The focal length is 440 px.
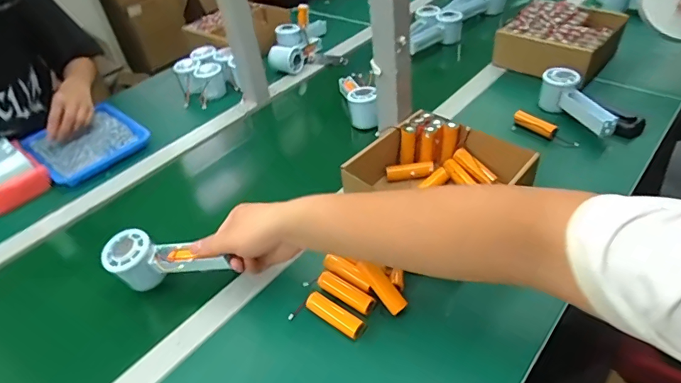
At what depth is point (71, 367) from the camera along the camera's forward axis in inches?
37.84

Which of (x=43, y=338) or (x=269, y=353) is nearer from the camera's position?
(x=269, y=353)

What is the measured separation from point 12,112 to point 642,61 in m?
1.330

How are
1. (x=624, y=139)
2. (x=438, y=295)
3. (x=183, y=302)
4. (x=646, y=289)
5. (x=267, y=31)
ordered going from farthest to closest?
(x=267, y=31) > (x=624, y=139) > (x=183, y=302) > (x=438, y=295) > (x=646, y=289)

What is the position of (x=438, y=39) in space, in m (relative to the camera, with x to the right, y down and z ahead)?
(0.226, -0.353, 1.026)

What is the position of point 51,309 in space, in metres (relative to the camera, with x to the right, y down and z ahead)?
(-0.617, 0.253, 0.947)

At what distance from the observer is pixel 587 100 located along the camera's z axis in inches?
28.04

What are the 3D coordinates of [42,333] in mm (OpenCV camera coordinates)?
(-627, 299, 933)

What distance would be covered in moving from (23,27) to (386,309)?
97.0 cm

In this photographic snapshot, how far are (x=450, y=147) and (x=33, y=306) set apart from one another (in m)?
0.901

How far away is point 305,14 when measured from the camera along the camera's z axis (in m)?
1.083

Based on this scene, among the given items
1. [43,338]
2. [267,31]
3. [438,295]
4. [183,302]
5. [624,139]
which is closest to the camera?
[438,295]

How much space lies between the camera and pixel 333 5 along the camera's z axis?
136.2 centimetres

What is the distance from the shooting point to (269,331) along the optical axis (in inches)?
20.66

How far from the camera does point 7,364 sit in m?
0.893

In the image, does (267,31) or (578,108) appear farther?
(267,31)

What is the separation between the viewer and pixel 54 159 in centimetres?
83.2

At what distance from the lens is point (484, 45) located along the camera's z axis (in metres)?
1.205

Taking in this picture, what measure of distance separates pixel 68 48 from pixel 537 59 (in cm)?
102.6

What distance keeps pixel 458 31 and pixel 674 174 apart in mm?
534

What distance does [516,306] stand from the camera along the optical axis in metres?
0.475

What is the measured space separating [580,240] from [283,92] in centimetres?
77.2

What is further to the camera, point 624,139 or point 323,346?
point 624,139
